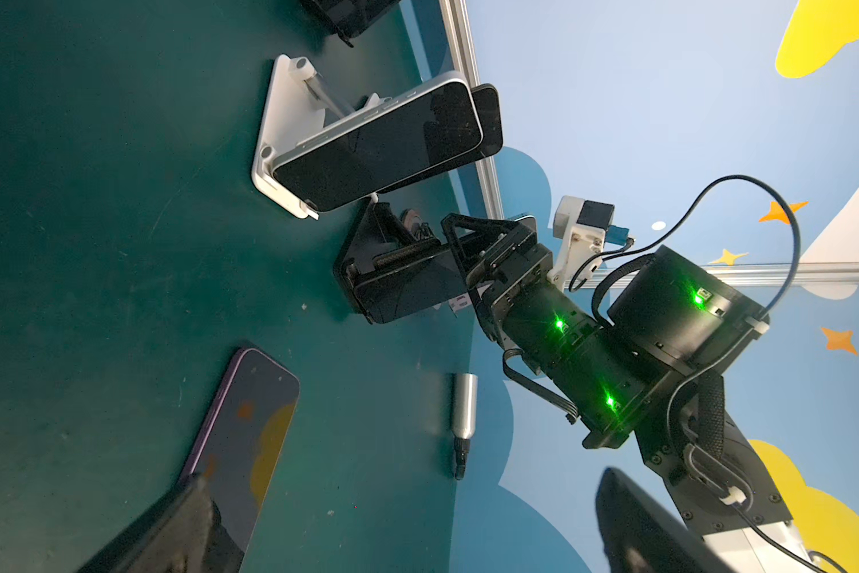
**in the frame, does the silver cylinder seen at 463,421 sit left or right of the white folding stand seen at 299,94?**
right

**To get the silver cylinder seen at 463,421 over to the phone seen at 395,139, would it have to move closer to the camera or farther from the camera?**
closer

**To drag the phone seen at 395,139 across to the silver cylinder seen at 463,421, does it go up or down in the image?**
down

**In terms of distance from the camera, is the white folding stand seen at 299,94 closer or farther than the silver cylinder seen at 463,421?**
closer

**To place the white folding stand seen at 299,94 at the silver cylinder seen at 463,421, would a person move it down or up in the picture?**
down

